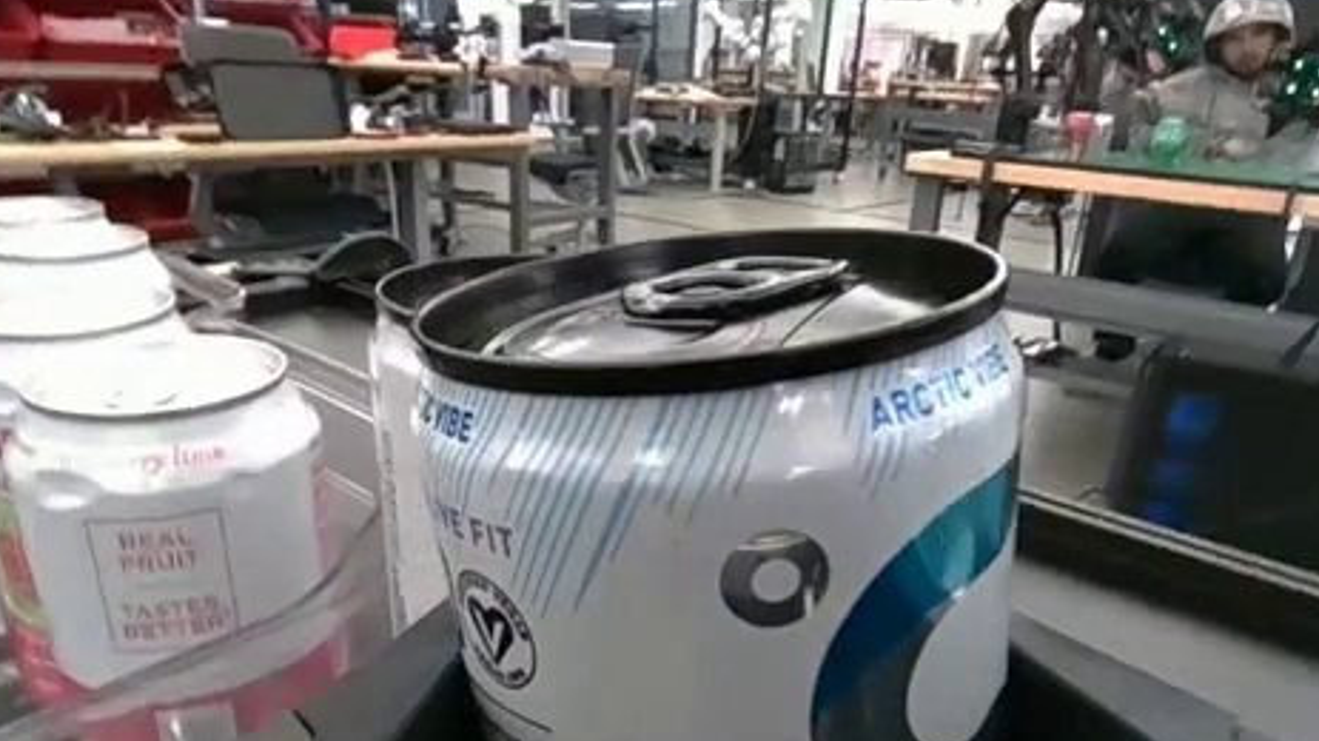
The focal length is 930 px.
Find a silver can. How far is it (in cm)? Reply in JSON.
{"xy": [739, 619], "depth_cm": 6.9}
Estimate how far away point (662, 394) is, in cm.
6.7
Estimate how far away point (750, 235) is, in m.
0.101
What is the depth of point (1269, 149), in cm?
236.4
